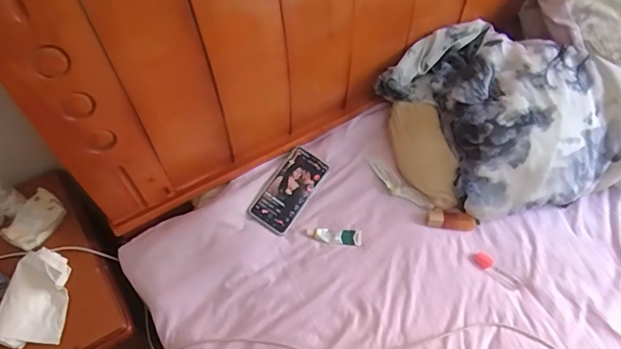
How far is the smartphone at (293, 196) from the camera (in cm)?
83.2
